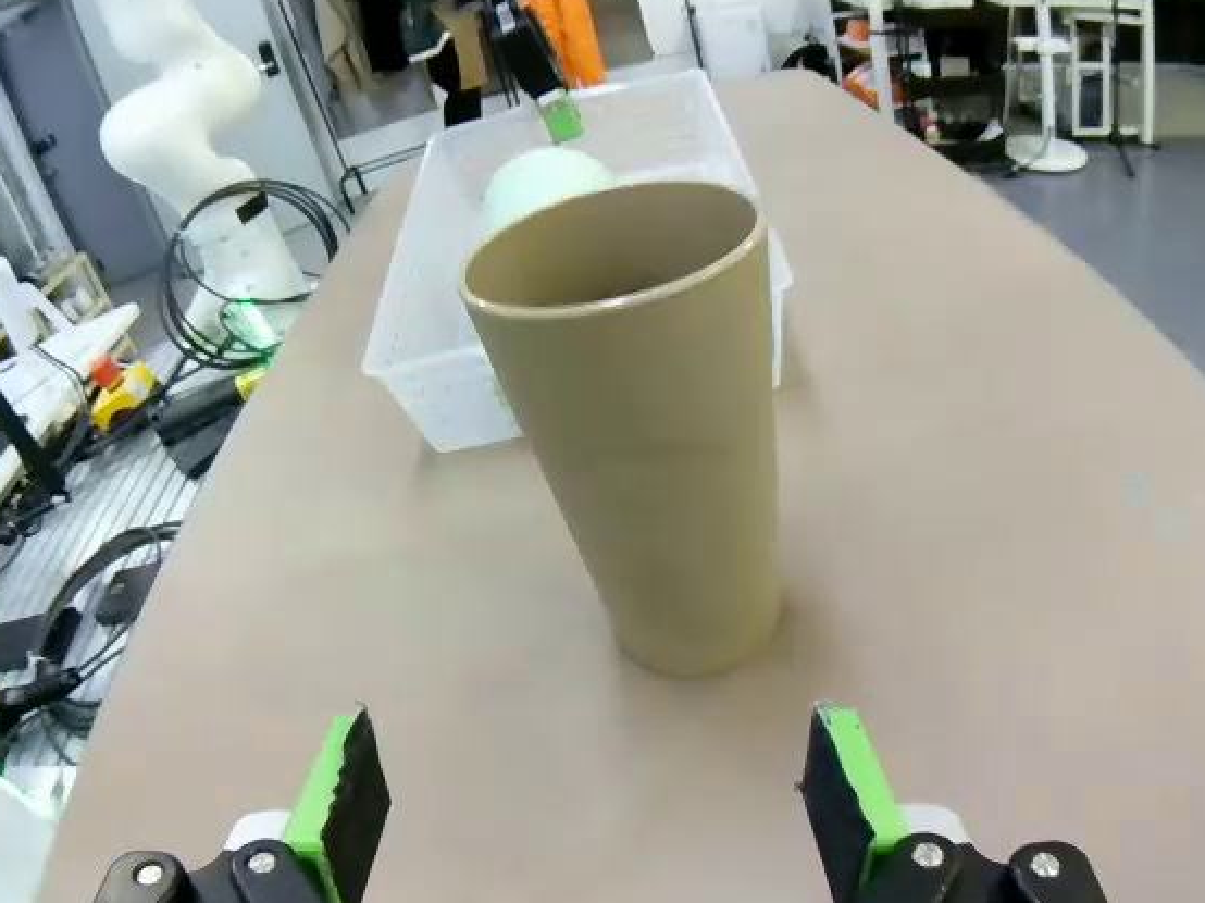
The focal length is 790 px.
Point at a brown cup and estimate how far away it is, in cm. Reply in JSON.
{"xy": [642, 431], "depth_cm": 19.9}
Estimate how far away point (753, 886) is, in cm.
22.0
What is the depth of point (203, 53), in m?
0.779
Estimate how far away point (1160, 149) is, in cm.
260.0
